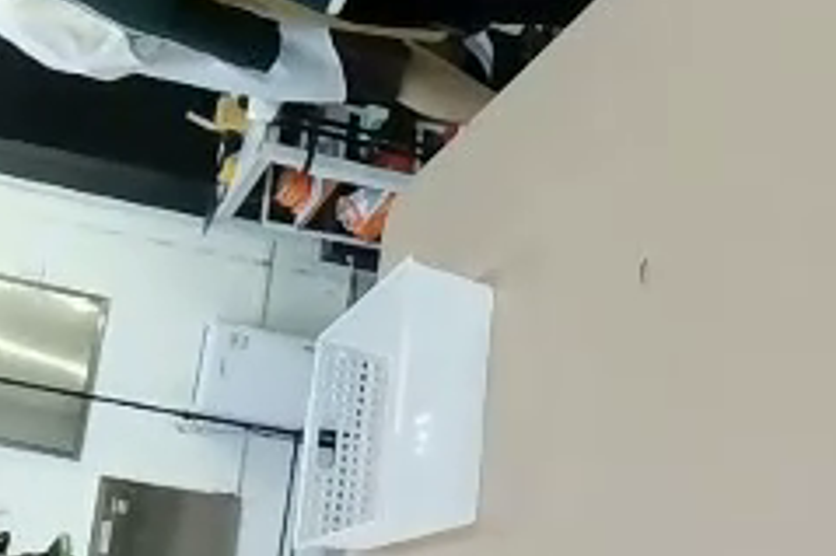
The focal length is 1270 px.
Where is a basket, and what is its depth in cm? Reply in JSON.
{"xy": [407, 400], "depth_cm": 108.5}
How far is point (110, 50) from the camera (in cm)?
243.3
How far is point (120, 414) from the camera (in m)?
4.310
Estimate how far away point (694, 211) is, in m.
0.721
